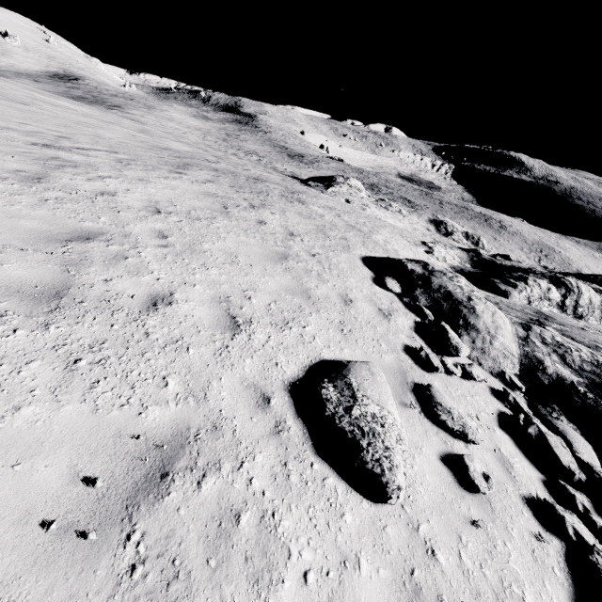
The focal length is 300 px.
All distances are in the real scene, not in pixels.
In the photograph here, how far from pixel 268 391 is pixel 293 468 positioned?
0.97m

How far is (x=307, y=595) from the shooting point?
7.75 feet

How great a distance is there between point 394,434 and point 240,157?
4307cm

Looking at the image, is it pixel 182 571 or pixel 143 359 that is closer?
pixel 182 571

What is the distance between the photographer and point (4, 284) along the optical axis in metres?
3.48

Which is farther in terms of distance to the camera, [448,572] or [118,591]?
[448,572]

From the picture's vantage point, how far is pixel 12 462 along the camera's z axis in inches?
87.9

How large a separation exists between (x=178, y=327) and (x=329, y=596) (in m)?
3.20

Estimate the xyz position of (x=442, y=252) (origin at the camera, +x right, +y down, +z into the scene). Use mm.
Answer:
(10068, -3445, 21406)

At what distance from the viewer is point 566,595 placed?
137 inches

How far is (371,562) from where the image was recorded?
2760 millimetres

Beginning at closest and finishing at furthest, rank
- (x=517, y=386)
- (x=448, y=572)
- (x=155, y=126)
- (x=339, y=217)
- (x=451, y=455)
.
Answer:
(x=448, y=572), (x=451, y=455), (x=517, y=386), (x=339, y=217), (x=155, y=126)

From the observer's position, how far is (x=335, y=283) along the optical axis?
7719mm

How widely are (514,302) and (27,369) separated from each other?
19603 mm

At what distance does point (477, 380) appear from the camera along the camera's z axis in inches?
264

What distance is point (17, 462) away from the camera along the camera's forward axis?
2244 millimetres

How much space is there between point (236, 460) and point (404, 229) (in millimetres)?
27033

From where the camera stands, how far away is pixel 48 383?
278 cm

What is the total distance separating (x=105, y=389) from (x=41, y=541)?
4.02 feet

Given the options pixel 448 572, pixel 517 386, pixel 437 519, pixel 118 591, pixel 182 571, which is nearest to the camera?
pixel 118 591

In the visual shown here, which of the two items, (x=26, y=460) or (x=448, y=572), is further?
(x=448, y=572)

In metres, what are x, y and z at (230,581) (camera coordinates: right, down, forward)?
(-0.52, 2.08, 2.23)

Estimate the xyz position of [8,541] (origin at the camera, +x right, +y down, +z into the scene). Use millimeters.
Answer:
(-1866, 1535, 1923)
